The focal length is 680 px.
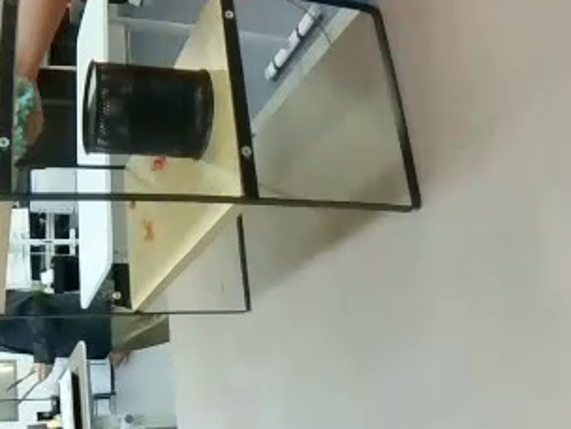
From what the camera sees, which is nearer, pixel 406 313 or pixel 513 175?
pixel 513 175

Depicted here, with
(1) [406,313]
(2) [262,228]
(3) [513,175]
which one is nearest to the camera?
(3) [513,175]

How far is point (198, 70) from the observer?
1.950 ft

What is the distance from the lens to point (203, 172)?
580mm

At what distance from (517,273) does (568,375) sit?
83 mm

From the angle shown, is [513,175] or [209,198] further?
[209,198]

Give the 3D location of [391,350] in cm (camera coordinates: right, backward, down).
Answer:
(9.7, -59.3, 12.1)

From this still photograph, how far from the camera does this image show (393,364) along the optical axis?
58.8 cm

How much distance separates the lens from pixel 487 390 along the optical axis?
18.70 inches

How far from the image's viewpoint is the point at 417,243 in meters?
0.565

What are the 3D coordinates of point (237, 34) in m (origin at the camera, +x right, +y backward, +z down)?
(-0.037, -0.532, -0.146)

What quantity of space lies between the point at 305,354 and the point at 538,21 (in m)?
0.453

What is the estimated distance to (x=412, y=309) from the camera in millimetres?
567

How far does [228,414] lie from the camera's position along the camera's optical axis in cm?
96.6

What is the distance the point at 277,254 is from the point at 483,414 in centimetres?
39.8

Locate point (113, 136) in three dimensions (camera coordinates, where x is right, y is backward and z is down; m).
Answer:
(-0.144, -0.558, -0.068)

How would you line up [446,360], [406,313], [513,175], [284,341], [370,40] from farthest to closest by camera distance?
[284,341], [370,40], [406,313], [446,360], [513,175]

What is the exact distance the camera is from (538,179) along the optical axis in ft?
1.441

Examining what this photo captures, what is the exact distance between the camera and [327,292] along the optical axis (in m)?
0.706

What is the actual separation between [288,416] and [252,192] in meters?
0.382

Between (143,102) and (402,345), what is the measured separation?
0.305m

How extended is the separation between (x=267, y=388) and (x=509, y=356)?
0.441m

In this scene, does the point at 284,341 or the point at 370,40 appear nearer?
the point at 370,40
